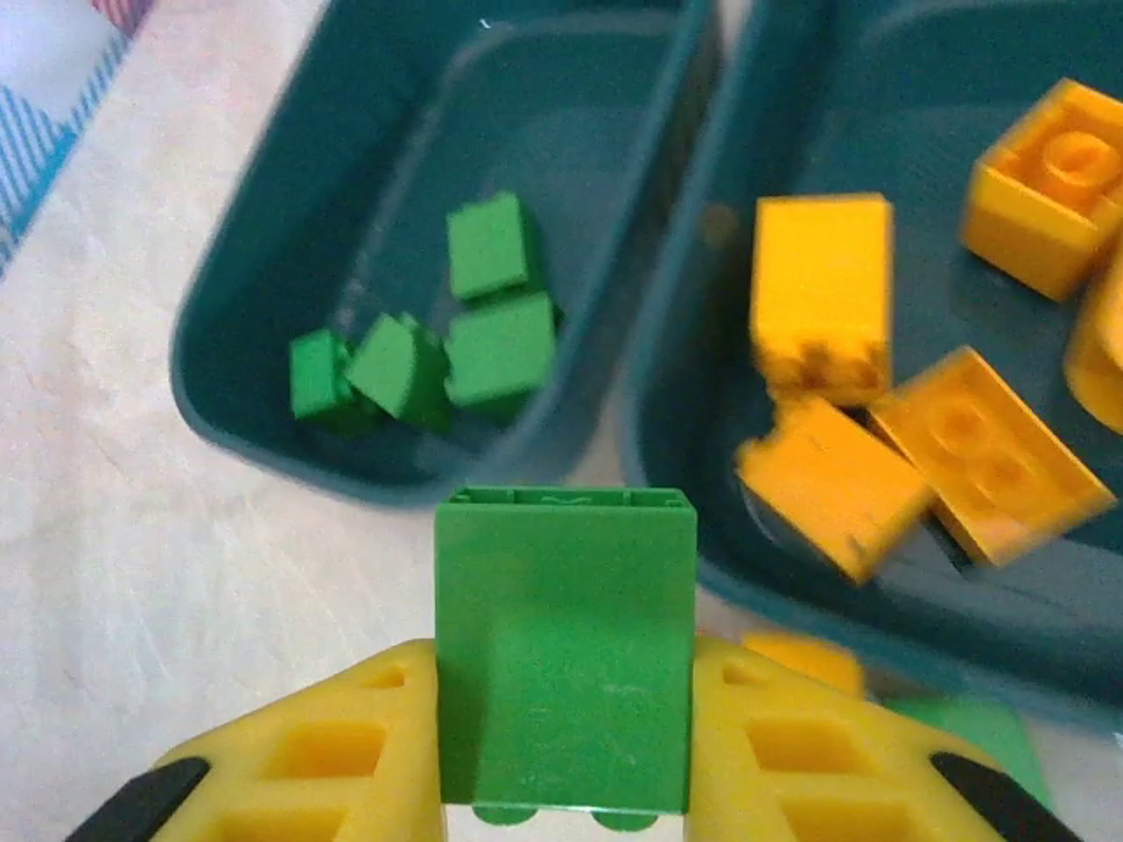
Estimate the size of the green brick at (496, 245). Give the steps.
Real span: about 3.5 cm
Edge pixels: (450, 251), (536, 241)
Apparent span = sqrt((536 - 450)^2 + (251 - 241)^2) = 87 px
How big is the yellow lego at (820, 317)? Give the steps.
Real span: about 5.4 cm
Edge pixels: (819, 395), (822, 197)
Apparent span = sqrt((822 - 819)^2 + (395 - 197)^2) = 198 px
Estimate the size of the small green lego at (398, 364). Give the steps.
Real span: about 3.8 cm
Edge pixels: (366, 340), (446, 400)
Apparent span = sqrt((446 - 366)^2 + (400 - 340)^2) = 100 px
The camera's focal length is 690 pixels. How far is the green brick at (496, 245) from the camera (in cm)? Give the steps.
Depth = focal length * real span / apparent span = 690 * 3.5 / 87 = 27.8 cm
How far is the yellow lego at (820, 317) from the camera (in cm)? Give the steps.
Depth = focal length * real span / apparent span = 690 * 5.4 / 198 = 18.8 cm
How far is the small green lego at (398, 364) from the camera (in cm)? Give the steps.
Depth = focal length * real span / apparent span = 690 * 3.8 / 100 = 26.2 cm
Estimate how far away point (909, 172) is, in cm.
23.1
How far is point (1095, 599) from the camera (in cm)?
17.8
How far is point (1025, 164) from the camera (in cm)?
17.9
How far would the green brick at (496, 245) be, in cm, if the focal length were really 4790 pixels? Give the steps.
Depth = focal length * real span / apparent span = 4790 * 3.5 / 87 = 192.7 cm
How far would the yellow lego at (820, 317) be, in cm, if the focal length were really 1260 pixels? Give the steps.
Depth = focal length * real span / apparent span = 1260 * 5.4 / 198 = 34.4 cm
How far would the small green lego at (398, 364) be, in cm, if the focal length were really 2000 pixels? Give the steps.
Depth = focal length * real span / apparent span = 2000 * 3.8 / 100 = 76.0 cm
